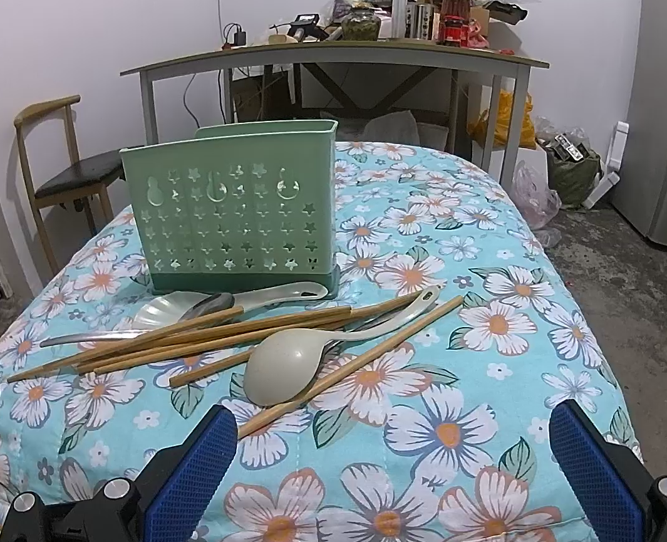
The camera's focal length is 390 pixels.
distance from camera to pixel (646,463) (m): 0.578
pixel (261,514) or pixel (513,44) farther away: pixel (513,44)
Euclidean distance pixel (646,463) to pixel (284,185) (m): 0.940
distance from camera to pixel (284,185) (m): 0.289
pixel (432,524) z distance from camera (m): 0.170
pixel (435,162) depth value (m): 0.626
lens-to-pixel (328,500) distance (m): 0.181
